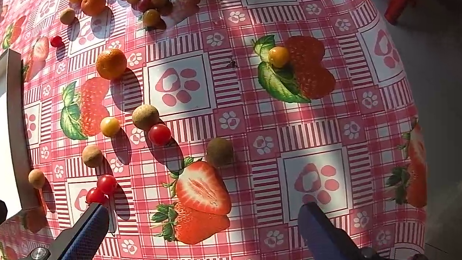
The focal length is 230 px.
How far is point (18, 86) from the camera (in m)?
0.28
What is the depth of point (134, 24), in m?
0.26
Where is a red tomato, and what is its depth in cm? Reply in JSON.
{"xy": [160, 134], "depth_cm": 21.5}
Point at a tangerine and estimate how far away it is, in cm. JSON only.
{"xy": [111, 61], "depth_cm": 22.2}
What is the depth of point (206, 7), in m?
0.24
